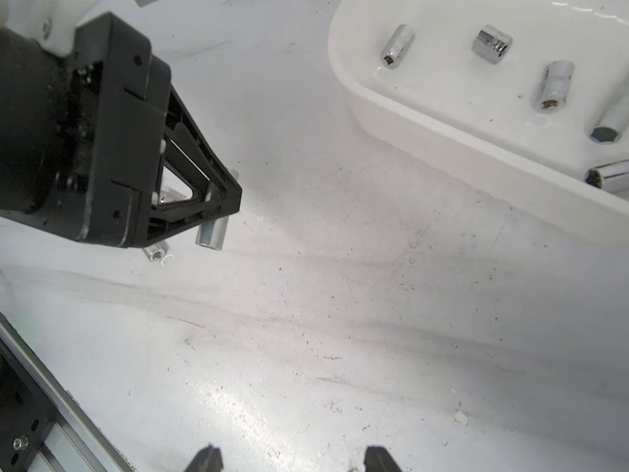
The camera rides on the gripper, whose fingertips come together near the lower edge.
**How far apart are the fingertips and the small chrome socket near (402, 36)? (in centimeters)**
30.3 centimeters away.

